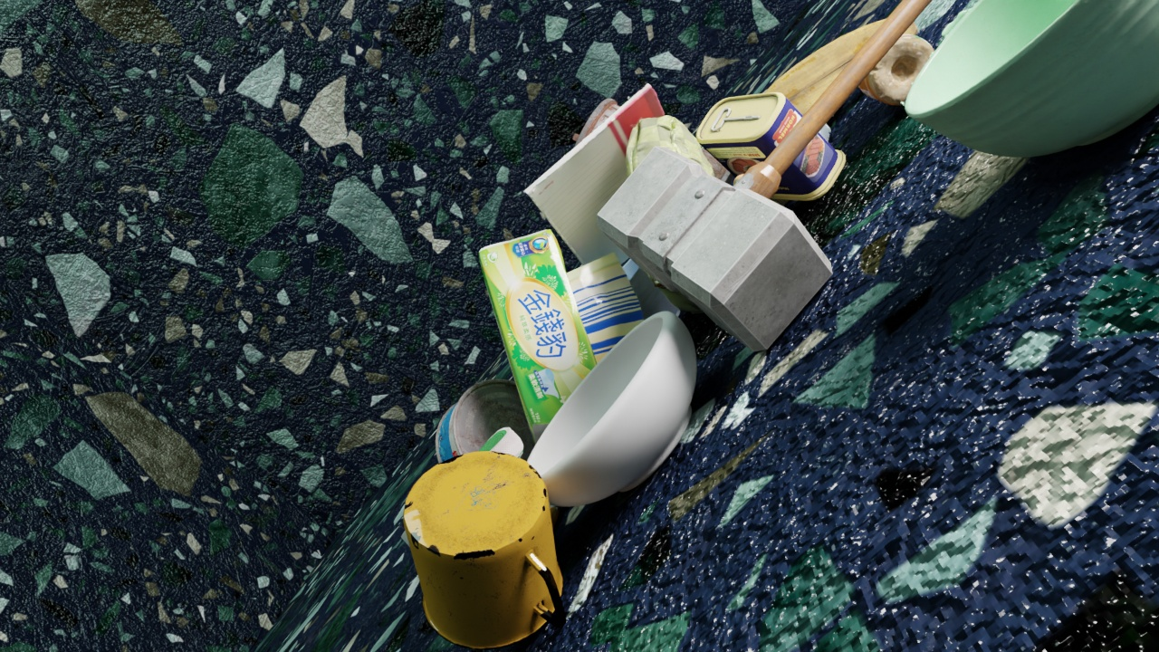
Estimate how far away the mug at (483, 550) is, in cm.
56.3
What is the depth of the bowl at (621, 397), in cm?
64.0
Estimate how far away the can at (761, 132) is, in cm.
79.2
